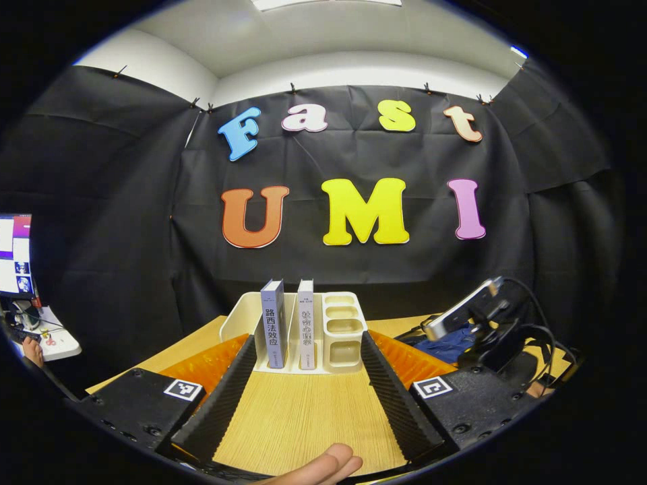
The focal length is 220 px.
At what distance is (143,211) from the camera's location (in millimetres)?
670

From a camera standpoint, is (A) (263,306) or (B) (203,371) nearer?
(B) (203,371)

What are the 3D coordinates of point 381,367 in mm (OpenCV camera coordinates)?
(32, 76, 95)

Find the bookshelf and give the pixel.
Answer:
[340, 333]

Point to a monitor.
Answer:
(7, 256)

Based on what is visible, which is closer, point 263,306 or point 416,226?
point 263,306

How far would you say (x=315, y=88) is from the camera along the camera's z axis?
0.879m

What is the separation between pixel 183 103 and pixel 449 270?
5.514ft

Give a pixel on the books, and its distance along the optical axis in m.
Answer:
(275, 327), 0.413 m

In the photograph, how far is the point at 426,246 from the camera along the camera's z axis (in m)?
0.774

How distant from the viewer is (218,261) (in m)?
0.800

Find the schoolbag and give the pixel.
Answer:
(451, 343)

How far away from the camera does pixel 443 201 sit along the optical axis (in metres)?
0.774

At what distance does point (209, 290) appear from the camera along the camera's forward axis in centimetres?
80.2

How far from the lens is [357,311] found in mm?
506

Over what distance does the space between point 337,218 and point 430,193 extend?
1.339ft

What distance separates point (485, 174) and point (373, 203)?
593 millimetres

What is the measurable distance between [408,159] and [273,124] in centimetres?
64.1

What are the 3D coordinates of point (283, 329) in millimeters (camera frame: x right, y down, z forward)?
(-92, 230, 460)

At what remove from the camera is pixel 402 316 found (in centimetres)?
77.2

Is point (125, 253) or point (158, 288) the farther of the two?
point (158, 288)
